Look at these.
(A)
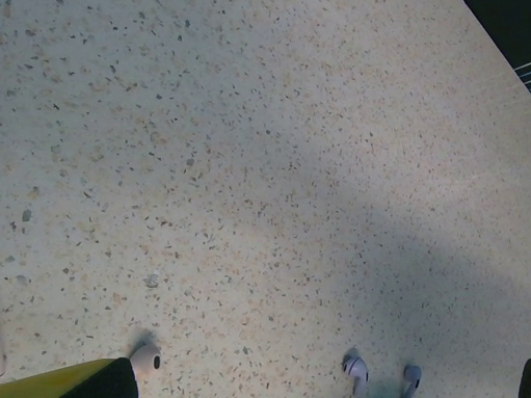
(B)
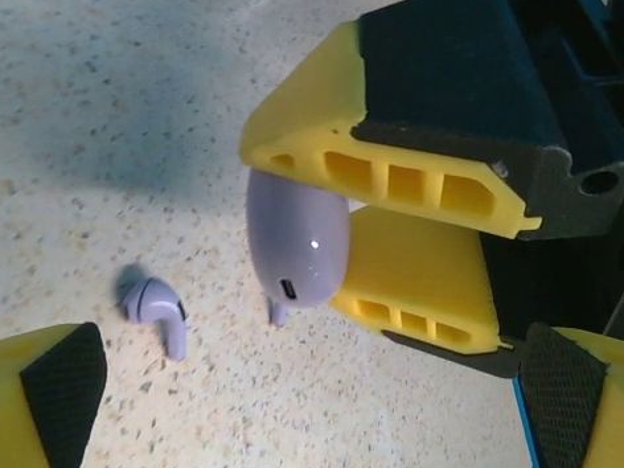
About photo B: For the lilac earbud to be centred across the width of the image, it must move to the right.
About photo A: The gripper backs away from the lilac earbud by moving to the left.
